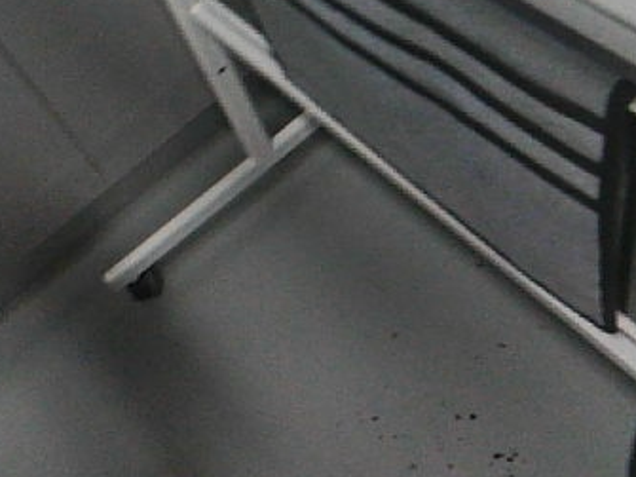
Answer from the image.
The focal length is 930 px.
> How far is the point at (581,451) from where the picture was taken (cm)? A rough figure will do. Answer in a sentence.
From where the picture was taken, the point at (581,451) is about 106 cm away.
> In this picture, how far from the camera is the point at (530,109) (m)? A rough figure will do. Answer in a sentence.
From the viewpoint of this photo, the point at (530,109) is 0.53 m away.
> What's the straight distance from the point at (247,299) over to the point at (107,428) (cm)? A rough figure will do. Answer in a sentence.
The point at (247,299) and the point at (107,428) are 25 cm apart.
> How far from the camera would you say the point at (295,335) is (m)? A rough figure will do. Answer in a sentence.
The point at (295,335) is at a depth of 1.23 m.
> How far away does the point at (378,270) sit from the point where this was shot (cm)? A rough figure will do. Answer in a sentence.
The depth of the point at (378,270) is 124 cm.
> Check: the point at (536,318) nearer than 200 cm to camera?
Yes.
